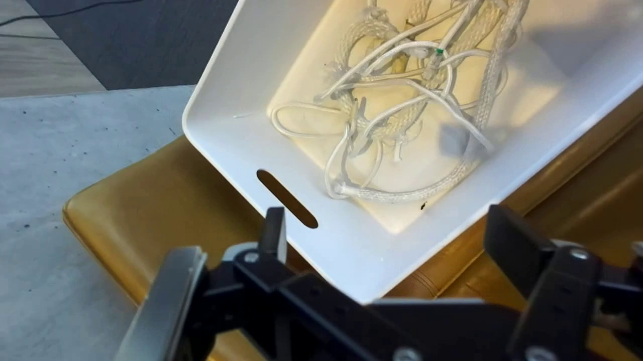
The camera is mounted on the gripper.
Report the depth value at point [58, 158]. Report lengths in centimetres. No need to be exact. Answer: I'd estimate 57 centimetres.
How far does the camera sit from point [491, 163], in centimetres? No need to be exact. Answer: It's about 40 centimetres away.
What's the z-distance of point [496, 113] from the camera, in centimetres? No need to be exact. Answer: Maybe 42 centimetres.
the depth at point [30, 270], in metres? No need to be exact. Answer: Somewhere near 0.45 metres.
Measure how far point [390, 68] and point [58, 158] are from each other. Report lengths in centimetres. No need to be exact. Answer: They're about 51 centimetres apart.
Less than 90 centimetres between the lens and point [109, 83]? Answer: no
